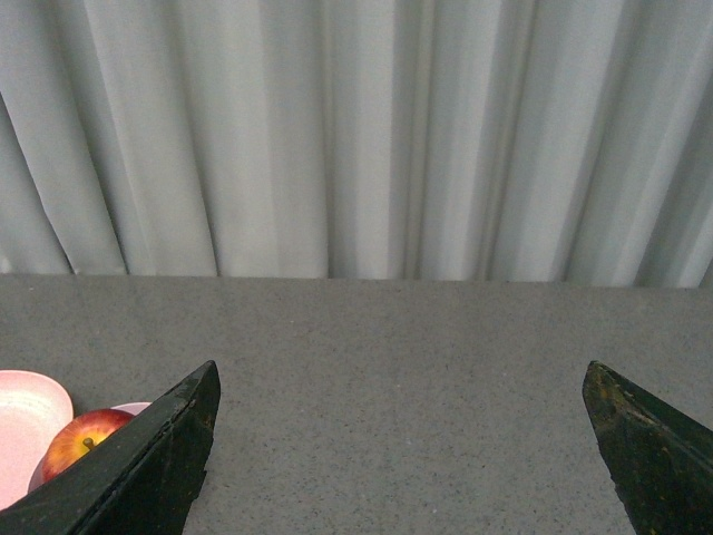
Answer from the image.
How far back from the lens is point (246, 153) in inches? Just the number.
Answer:
23.8
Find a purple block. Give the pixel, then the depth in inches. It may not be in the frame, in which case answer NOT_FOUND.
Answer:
NOT_FOUND
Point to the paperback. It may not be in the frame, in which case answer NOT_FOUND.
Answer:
NOT_FOUND
10in: is point (198, 181) farther than that from the camera?
Answer:
yes
Find the apple and give the pixel. It may not be in the frame, in which case answer NOT_FOUND.
Answer:
(81, 435)
